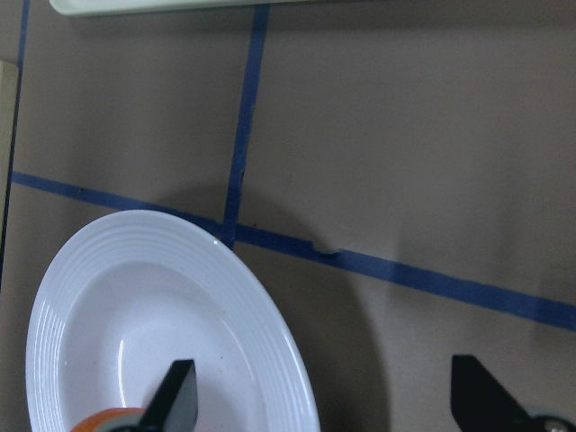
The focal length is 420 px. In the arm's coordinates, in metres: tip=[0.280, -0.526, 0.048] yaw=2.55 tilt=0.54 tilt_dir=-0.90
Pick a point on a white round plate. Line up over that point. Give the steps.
White round plate: at (142, 292)
Going straight down, the gripper lands at: (363, 342)
Offset right in the image ≈ -0.134 m
Offset up in the image ≈ 0.020 m
Image right, in the arm's axes = (cos(yaw), sin(yaw)) = (cos(2.55), sin(2.55)) = (-0.830, 0.558)
Image up, in the arm's axes = (-sin(yaw), cos(yaw)) = (-0.558, -0.830)
Move = offset right × image right + offset up × image up = -0.134 × (-0.830, 0.558) + 0.020 × (-0.558, -0.830) = (0.100, -0.091) m
Target = tip + move = (0.280, -0.526) + (0.100, -0.091) = (0.380, -0.617) m
Length of the move = √(0.100² + (-0.091)²) = 0.135 m
Already lined up (within 0.02 m)? 0.135 ≥ 0.02, so no
